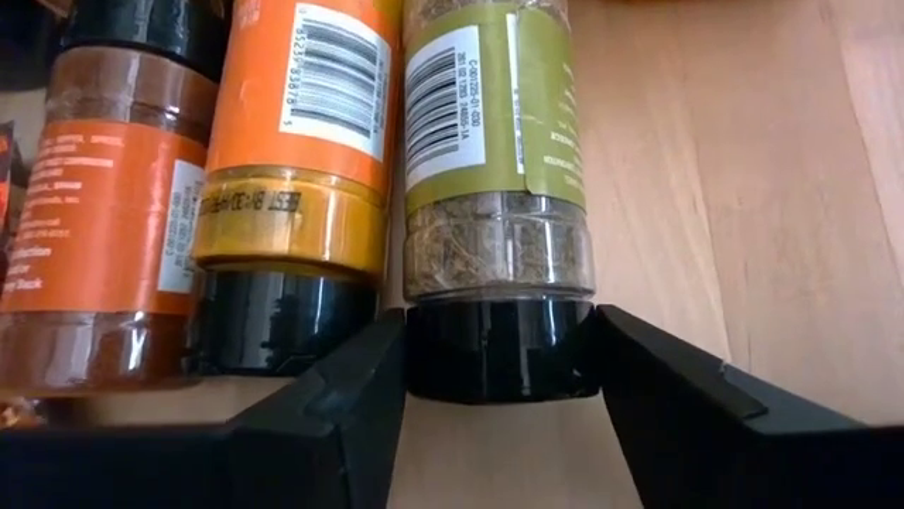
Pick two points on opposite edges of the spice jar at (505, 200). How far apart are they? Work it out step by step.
Actual size ≈ 4.0 cm
Endpoints: (406, 202), (584, 199)
Apparent size = sqrt((584 - 406)^2 + (202 - 199)^2) = 178 px
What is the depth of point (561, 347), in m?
0.092
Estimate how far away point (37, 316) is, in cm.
9.7
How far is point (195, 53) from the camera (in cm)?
12.0
